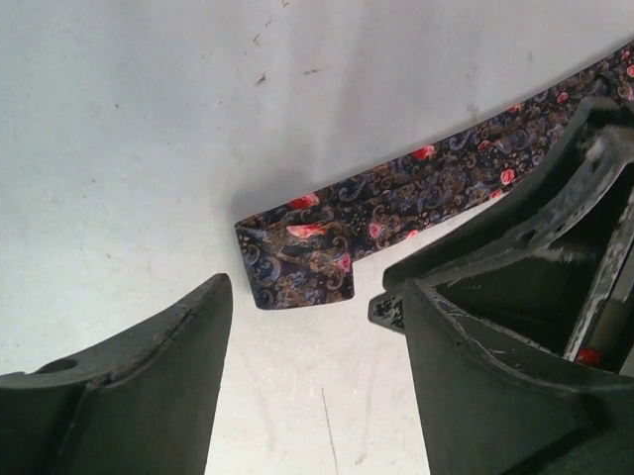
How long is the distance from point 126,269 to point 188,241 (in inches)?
1.29

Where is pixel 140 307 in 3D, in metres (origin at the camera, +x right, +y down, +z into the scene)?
(-0.089, 0.035, 0.215)

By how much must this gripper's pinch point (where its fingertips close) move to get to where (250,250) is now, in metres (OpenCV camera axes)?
(-0.032, -0.011, 0.064)

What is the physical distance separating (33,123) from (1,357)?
10.7cm

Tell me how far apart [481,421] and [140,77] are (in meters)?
0.21

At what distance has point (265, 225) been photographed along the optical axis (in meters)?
0.22

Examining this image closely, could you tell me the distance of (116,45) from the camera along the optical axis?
0.20m

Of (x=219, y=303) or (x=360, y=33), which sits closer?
(x=219, y=303)

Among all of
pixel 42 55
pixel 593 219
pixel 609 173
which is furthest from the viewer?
pixel 42 55

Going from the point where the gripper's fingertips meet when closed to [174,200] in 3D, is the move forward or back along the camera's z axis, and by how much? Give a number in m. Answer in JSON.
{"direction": "forward", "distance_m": 0.068}

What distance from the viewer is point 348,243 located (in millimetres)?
218

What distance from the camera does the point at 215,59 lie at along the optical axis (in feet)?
0.72

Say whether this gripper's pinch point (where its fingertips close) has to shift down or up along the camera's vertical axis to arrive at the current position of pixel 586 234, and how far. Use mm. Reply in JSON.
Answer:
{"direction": "up", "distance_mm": 19}

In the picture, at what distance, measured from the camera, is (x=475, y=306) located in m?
0.17

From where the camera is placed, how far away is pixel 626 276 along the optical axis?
0.13 m

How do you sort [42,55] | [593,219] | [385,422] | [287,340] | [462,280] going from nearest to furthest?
1. [593,219]
2. [462,280]
3. [42,55]
4. [287,340]
5. [385,422]

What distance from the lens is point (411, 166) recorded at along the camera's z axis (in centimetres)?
27.1

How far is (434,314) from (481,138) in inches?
8.77

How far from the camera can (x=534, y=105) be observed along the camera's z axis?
1.031 feet

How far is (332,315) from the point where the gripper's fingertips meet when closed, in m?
0.12

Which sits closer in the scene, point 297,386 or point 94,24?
point 94,24

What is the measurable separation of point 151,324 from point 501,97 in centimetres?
29.3

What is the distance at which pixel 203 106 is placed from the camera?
21.9 centimetres

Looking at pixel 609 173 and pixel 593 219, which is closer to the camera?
pixel 609 173

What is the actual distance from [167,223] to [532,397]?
0.633 feet

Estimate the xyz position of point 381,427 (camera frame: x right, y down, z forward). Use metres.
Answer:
(0.044, 0.128, 0.285)

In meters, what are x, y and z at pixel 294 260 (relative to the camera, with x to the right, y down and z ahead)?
(-0.011, 0.012, 0.213)
